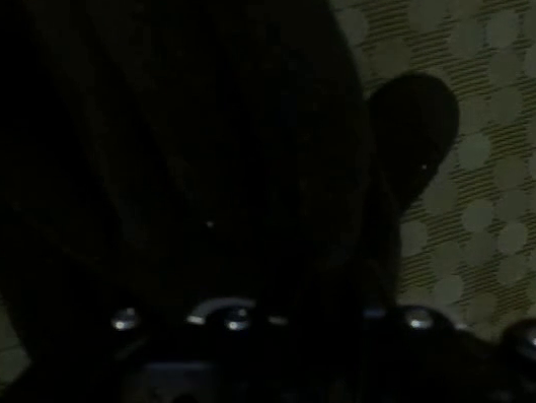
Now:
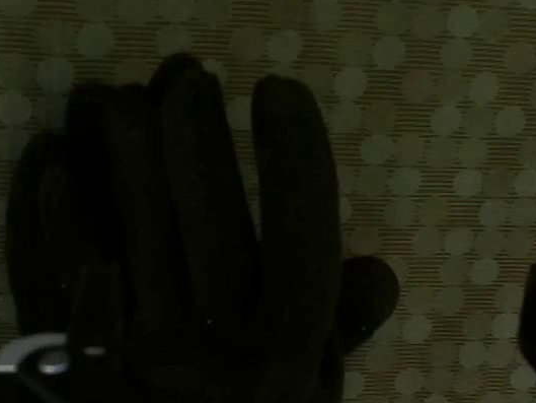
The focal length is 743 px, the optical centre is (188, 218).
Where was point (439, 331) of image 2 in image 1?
[500, 147]
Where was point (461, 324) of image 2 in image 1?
[524, 131]
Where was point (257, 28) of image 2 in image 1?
out of view
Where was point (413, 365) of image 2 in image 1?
[479, 196]
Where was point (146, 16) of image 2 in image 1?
out of view
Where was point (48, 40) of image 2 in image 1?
out of view
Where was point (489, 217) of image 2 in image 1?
out of view
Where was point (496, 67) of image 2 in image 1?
out of view
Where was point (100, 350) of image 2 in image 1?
on the gripper
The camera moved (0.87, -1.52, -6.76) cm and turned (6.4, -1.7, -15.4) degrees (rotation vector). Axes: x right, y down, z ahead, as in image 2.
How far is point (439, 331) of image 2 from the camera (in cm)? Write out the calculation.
Match in image 1: (500, 147)
Lens distortion: small
With the camera's turn undone = (500, 147) rotated by (-6.4, 1.7, 15.4) degrees = (523, 318)
Disparity in x = 523 - 439 = 84 px
Pixels from centre = 523 - 188 = 335 px
Depth = (focal length × move right - pixels from centre × move ahead) / disparity = (743 × 0.87 - 335 × (-6.76)) / 84 = (646.41 - (-2264.6)) / 84 = 2911.01 / 84 = 34.7 cm
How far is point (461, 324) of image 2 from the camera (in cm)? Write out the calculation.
Match in image 1: (524, 131)
Lens distortion: small
With the camera's turn undone = (524, 131) rotated by (-6.4, 1.7, 15.4) degrees = (551, 309)
Disparity in x = 551 - 461 = 90 px
Pixels from centre = 551 - 188 = 363 px
Depth = (focal length × move right - pixels from centre × move ahead) / disparity = (743 × 0.87 - 363 × (-6.76)) / 90 = (646.41 - (-2453.88)) / 90 = 3100.29 / 90 = 34.4 cm
